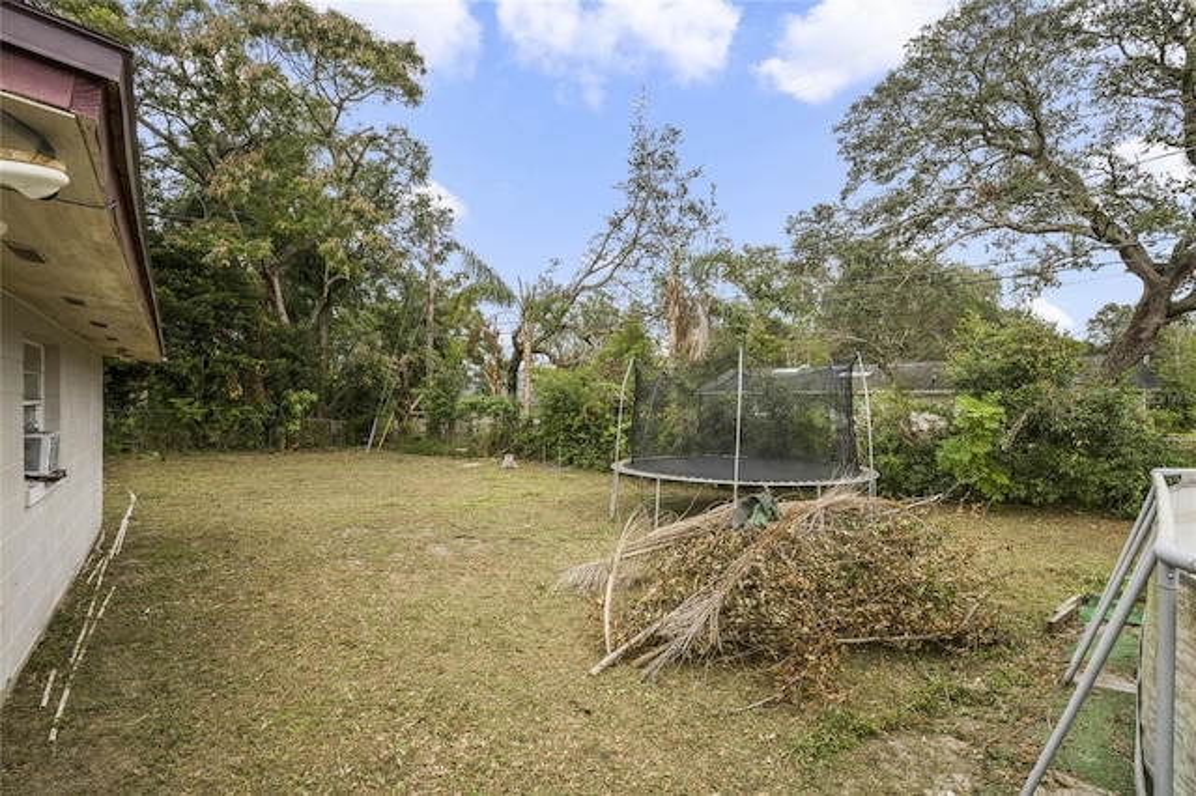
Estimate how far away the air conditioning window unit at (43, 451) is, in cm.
320.7
